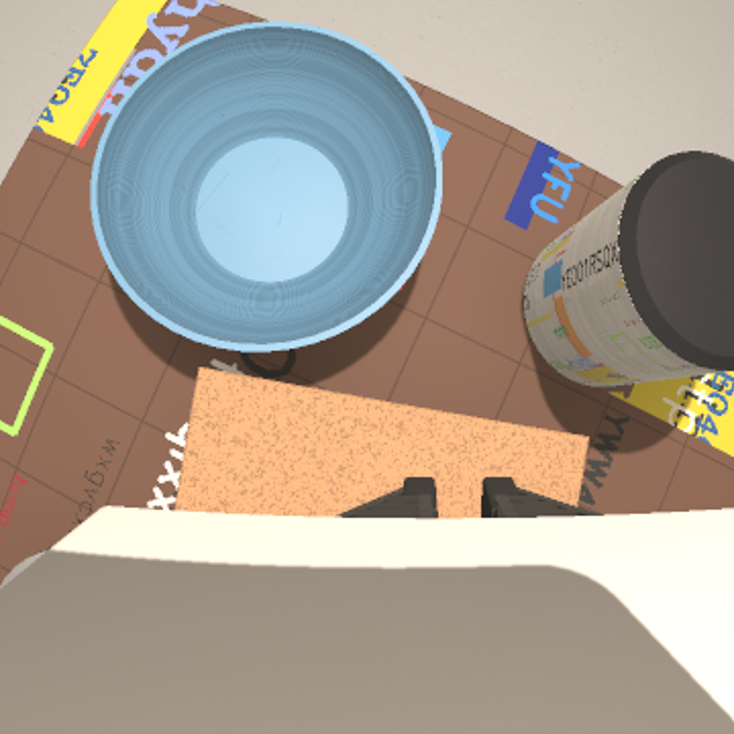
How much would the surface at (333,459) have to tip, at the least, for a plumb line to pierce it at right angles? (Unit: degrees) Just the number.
0
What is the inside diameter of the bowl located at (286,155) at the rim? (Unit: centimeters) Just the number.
13.1
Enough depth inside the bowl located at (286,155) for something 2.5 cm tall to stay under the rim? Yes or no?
yes
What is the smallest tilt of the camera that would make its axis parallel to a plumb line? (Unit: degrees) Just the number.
6
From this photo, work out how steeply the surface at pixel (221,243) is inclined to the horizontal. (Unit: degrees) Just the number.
0
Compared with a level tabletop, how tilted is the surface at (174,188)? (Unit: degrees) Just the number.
44
